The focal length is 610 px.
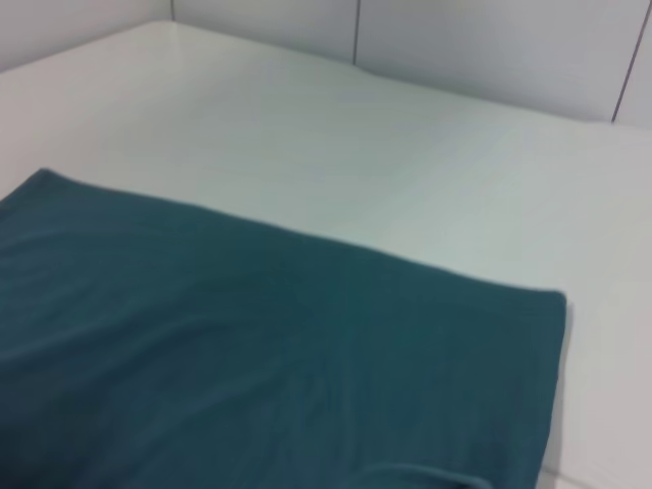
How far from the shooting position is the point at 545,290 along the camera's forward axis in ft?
1.731

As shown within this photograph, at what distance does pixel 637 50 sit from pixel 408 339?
0.555 meters

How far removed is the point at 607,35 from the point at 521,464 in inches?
24.32

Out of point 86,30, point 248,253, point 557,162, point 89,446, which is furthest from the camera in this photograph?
point 86,30

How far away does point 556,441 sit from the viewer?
399 mm

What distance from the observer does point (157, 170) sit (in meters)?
0.672

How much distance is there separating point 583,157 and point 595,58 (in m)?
0.153

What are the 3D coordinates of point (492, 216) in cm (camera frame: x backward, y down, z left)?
(-62.8, -3.0, -16.2)

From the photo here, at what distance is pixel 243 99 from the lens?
33.56 inches

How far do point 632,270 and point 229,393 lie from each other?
1.237ft

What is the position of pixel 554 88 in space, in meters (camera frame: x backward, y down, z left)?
(-0.852, -0.216, -0.304)

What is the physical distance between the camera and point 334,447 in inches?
15.13

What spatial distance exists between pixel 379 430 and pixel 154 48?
817mm

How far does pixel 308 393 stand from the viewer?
419 millimetres

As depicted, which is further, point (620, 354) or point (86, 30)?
point (86, 30)

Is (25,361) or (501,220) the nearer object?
(25,361)

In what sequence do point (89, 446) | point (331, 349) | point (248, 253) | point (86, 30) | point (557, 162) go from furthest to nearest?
1. point (86, 30)
2. point (557, 162)
3. point (248, 253)
4. point (331, 349)
5. point (89, 446)

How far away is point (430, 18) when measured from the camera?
0.896 meters

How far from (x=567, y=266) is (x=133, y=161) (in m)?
0.464

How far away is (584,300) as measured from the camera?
522 mm

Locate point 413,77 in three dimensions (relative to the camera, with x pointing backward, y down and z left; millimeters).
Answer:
(-949, -258, -123)

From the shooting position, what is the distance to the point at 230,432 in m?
0.390
